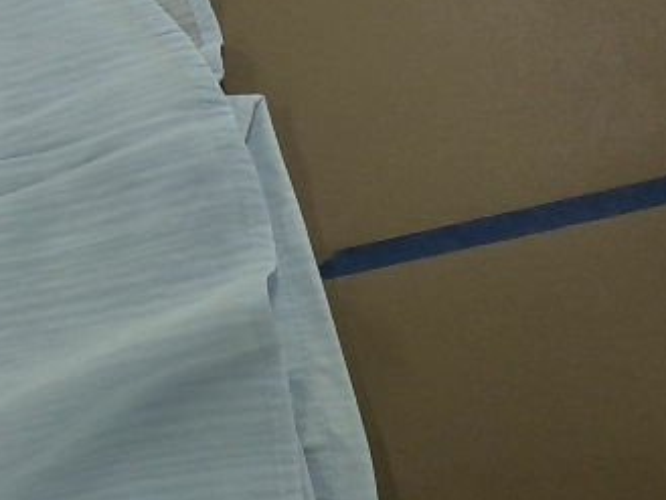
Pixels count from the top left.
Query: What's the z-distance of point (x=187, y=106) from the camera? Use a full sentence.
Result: Point (x=187, y=106) lies at roughly 36.7 cm from the camera.
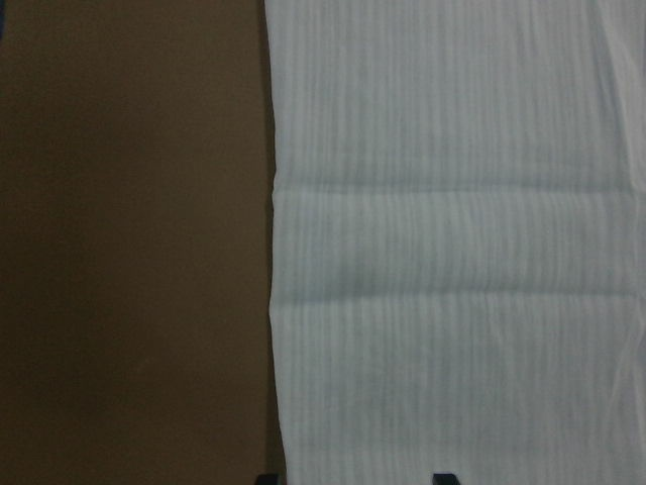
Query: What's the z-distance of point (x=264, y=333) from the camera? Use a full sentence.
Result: Point (x=264, y=333) lies at roughly 17.6 cm from the camera.
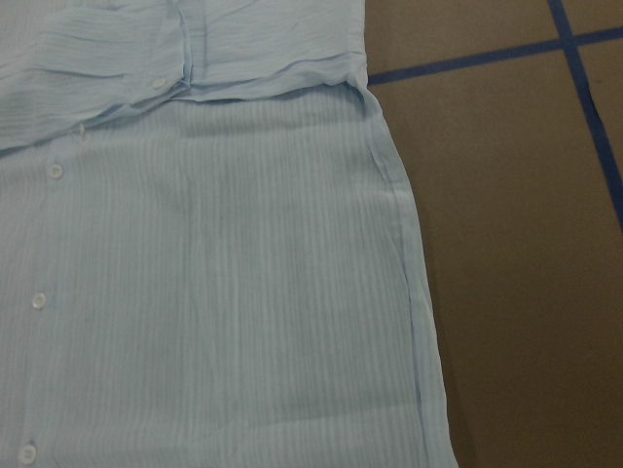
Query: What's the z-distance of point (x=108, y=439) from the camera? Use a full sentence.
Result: Point (x=108, y=439) lies at roughly 30.4 cm from the camera.
